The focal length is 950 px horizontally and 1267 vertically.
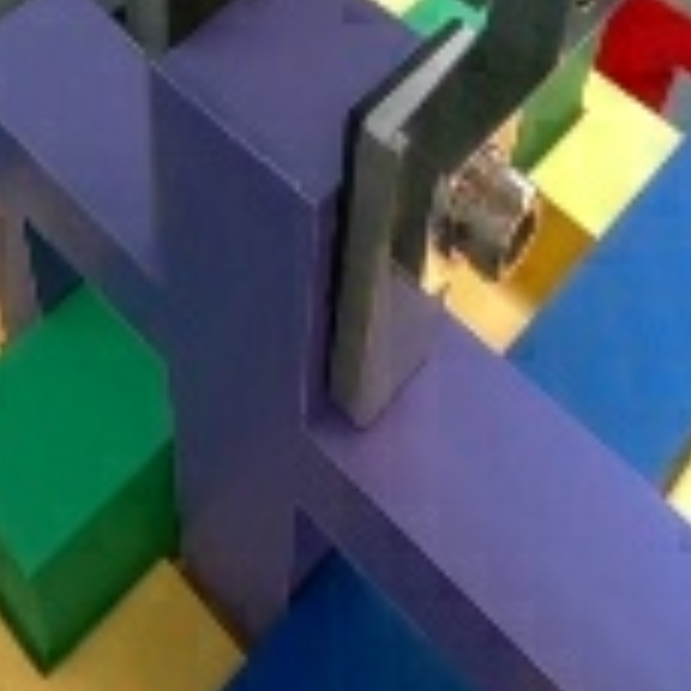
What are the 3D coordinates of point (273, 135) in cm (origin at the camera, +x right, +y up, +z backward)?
(-1.0, 2.0, -12.5)

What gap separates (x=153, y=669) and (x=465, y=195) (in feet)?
0.36

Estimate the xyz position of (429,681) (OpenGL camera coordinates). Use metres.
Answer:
(0.015, -0.045, -0.167)

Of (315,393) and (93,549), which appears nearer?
(315,393)

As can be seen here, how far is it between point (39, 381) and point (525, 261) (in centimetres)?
15.6

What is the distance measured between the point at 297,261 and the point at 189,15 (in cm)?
3.1

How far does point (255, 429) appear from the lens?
0.16 metres

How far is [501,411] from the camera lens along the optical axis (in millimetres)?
149

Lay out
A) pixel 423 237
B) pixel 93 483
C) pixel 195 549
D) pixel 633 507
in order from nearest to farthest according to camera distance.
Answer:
pixel 423 237
pixel 633 507
pixel 93 483
pixel 195 549

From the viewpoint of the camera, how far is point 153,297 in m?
0.16

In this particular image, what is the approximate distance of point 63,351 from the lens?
0.623ft

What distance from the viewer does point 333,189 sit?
0.12 meters

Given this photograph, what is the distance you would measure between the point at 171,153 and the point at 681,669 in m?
0.09

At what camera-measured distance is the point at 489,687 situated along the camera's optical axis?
0.461 ft

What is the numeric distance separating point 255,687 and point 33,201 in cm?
8.1

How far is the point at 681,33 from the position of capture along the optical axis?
1.015ft

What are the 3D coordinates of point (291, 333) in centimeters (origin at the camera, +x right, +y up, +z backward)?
(-0.8, 0.1, -13.5)

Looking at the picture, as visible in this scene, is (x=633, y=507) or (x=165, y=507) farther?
(x=165, y=507)

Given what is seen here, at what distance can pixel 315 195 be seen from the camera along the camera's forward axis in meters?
0.12

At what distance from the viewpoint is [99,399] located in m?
0.18

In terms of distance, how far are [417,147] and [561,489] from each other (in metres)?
0.05

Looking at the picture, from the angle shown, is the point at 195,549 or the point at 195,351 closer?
the point at 195,351

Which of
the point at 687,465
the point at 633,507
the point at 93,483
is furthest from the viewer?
the point at 687,465
